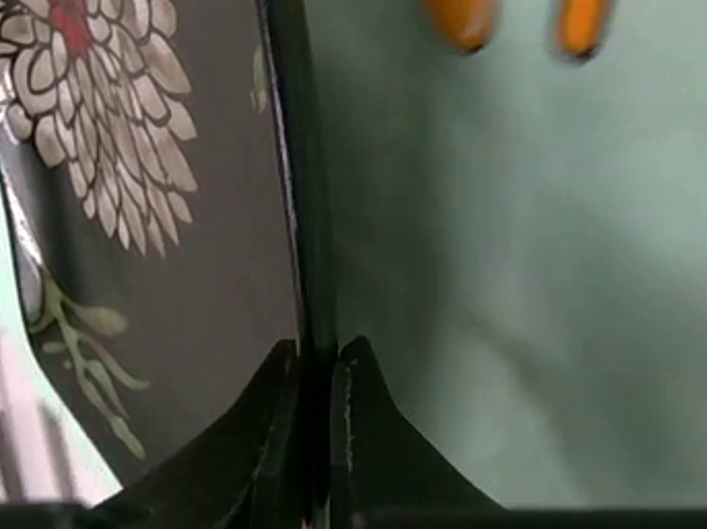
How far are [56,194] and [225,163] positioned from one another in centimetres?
11.4

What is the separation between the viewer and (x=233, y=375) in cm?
19.8

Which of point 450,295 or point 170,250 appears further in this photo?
point 170,250

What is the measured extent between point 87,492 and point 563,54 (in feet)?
1.138

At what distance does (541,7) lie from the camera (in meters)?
0.126

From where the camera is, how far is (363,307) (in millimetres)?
180

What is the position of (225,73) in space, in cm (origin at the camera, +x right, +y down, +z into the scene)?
(-2.5, -3.7, 15.8)

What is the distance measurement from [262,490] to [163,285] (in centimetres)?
14.6

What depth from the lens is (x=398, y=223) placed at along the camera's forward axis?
16.4 centimetres

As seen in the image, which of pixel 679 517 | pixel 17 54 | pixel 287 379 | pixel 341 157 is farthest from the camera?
pixel 17 54

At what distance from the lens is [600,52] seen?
120 mm

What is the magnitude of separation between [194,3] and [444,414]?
0.316 ft

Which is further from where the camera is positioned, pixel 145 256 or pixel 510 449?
pixel 145 256

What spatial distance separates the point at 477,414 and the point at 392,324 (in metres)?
0.027

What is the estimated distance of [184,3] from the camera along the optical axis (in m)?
0.163

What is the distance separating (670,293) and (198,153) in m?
0.104

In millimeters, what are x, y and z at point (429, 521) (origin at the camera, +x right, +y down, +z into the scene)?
(3, 10, 33)

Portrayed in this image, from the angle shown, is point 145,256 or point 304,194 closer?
point 304,194

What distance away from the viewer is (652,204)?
119 mm

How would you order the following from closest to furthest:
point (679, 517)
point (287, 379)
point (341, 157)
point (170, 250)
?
point (679, 517), point (287, 379), point (341, 157), point (170, 250)

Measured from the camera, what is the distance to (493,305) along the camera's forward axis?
149 millimetres

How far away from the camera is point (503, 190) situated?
0.140 meters

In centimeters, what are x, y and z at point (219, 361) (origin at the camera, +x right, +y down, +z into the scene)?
(-3.3, 2.4, 20.3)
